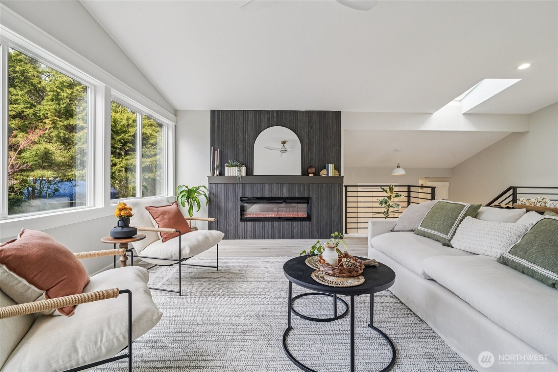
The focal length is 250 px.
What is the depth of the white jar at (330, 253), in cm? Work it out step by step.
Edges: (329, 243), (329, 265)
True span ≈ 17.6 cm
Apparent span = 265 − 243 = 22 px
Depth = focal length × true span / apparent span = 250 × 17.6 / 22 = 200.0 cm
